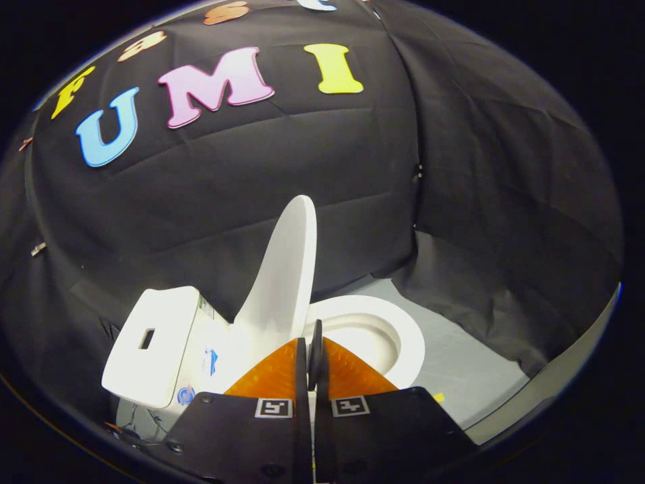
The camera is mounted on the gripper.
How much distance separates the camera from point <238, 109>, in mm?
Answer: 563 millimetres.
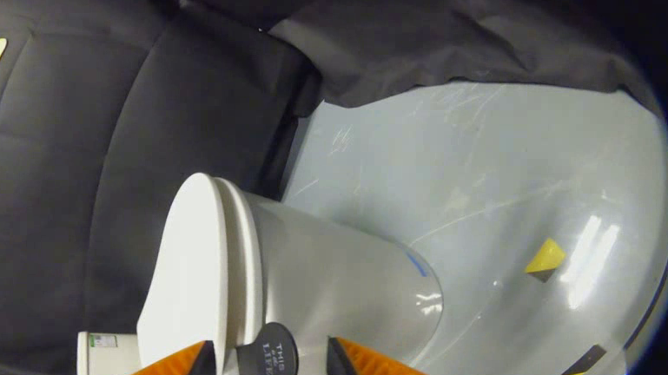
How much distance separates the camera from the black cloth wall at pixel <99, 161>, in mm?
Answer: 579 millimetres.
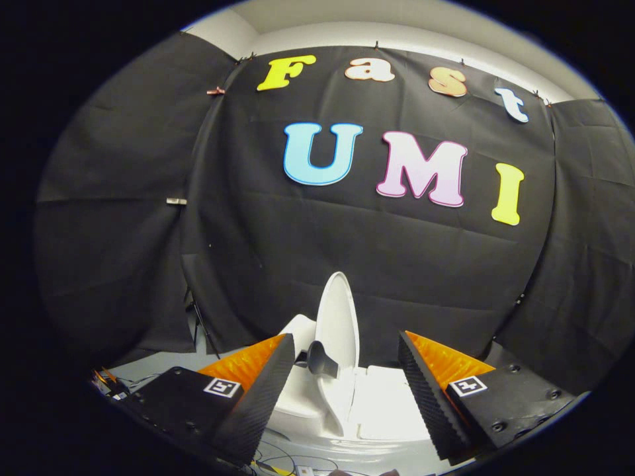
How much distance separates the camera from the black cloth wall at pixel <383, 264>, in mm?
Answer: 871 millimetres.
